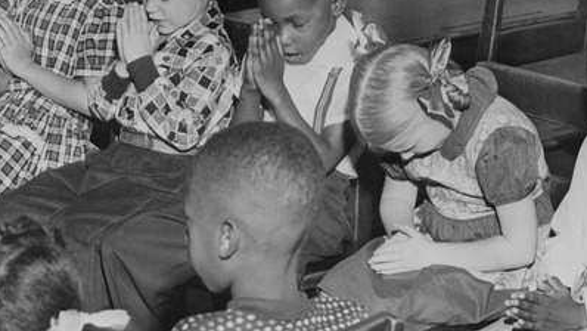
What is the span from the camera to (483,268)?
9.21ft

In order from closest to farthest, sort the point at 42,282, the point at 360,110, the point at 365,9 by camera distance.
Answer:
the point at 42,282
the point at 360,110
the point at 365,9

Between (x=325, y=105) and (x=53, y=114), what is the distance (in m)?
0.71

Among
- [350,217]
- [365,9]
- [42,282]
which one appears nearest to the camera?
[42,282]

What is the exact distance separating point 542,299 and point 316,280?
0.64 metres

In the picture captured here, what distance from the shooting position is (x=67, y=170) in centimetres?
345

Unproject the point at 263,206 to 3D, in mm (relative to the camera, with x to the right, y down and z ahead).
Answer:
(-41, 55, 2195)

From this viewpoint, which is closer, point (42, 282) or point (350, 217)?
point (42, 282)

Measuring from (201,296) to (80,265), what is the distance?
82 cm

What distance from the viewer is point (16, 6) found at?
3.62 meters

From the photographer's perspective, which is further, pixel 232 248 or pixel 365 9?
pixel 365 9

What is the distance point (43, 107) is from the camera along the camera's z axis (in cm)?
357

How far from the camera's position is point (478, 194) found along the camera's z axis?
2.88m

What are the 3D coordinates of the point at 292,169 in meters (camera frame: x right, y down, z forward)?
(0.00, 0.01, 2.22)

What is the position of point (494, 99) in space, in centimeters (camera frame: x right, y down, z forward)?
(35, -11, 286)

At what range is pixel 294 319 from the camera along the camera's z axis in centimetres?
220

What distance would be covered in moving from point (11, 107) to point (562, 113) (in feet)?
4.12

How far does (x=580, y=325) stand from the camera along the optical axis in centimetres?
268

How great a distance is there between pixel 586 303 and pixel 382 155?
49 cm

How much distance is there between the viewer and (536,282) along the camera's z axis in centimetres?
277

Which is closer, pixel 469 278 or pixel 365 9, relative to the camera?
pixel 469 278

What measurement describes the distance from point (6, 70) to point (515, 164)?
4.32ft

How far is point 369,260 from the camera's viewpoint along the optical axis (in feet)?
9.57
